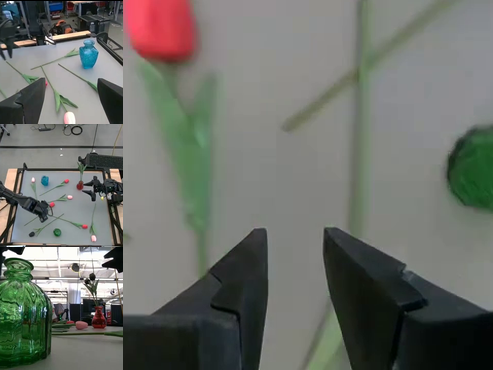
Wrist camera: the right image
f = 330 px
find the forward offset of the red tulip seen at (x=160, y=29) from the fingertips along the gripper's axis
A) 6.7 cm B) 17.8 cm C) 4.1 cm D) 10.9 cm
D)
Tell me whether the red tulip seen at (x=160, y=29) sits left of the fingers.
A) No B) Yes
B)
